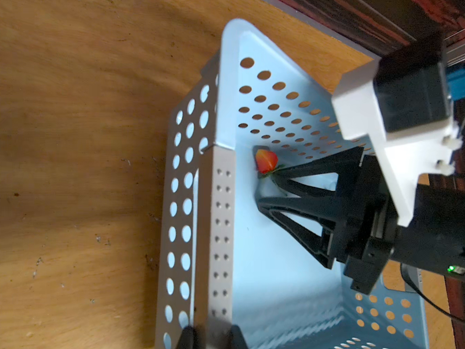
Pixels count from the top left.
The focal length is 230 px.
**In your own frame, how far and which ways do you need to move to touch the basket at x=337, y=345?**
13.9 cm to the right, 14.2 cm down, 8.8 cm forward

